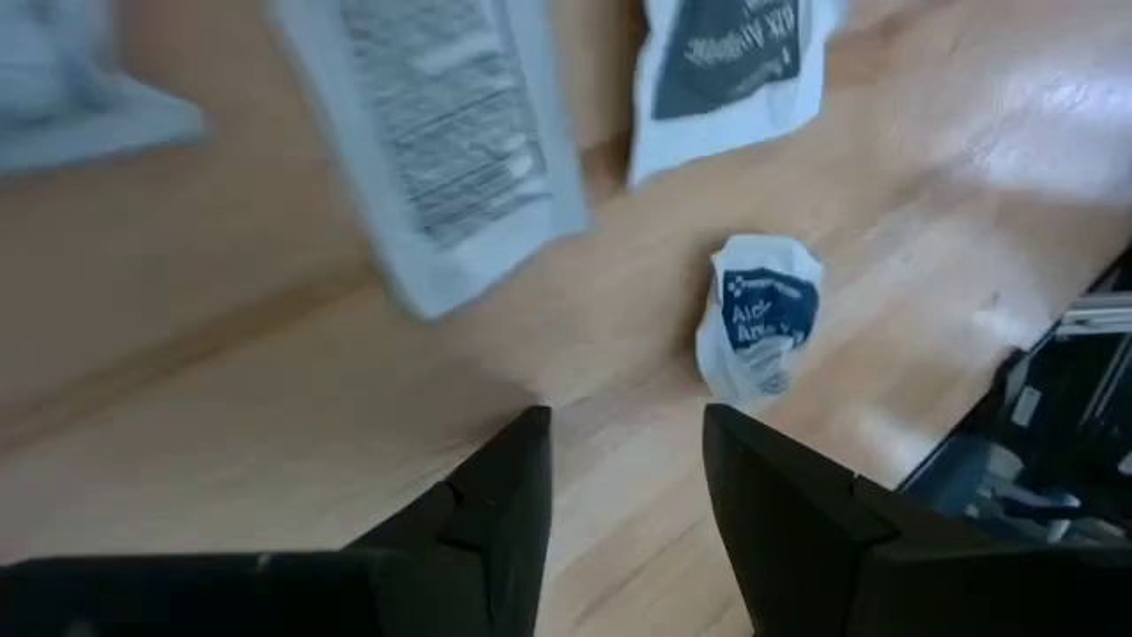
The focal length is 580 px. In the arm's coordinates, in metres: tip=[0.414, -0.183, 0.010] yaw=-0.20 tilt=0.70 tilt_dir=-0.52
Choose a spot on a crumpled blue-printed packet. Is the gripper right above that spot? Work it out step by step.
Crumpled blue-printed packet: at (763, 319)
Where the gripper would land: (595, 402)
Gap right in the picture ~ 0.043 m
Gap up in the picture ~ 0.007 m
Picture right, in the arm's axes = (cos(yaw), sin(yaw)) = (cos(-0.20), sin(-0.20)) = (0.980, -0.199)
Picture up, in the arm's axes = (-sin(yaw), cos(yaw)) = (0.199, 0.980)
Move = gap right * picture right + gap up * picture up = 0.043 * (0.980, -0.199) + 0.007 * (0.199, 0.980) = (0.044, -0.002) m
Goal = tip + move = (0.414, -0.183) + (0.044, -0.002) = (0.458, -0.185) m
Length of the move = sqrt(0.044**2 + (-0.002)**2) = 0.044 m
Lined up (within 0.02 m)? 0.044 >= 0.02, so no
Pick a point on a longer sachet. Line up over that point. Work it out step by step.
Longer sachet: at (450, 144)
Where the gripper would land: (595, 402)
Gap right in the picture ~ -0.024 m
Gap up in the picture ~ 0.054 m
Picture right, in the arm's axes = (cos(yaw), sin(yaw)) = (cos(-0.20), sin(-0.20)) = (0.980, -0.199)
Picture up, in the arm's axes = (-sin(yaw), cos(yaw)) = (0.199, 0.980)
Move = gap right * picture right + gap up * picture up = -0.024 * (0.980, -0.199) + 0.054 * (0.199, 0.980) = (-0.013, 0.058) m
Goal = tip + move = (0.414, -0.183) + (-0.013, 0.058) = (0.401, -0.125) m
Length of the move = sqrt((-0.013)**2 + 0.058**2) = 0.059 m
Lined up before the move (within 0.02 m)? 0.059 >= 0.02, so no
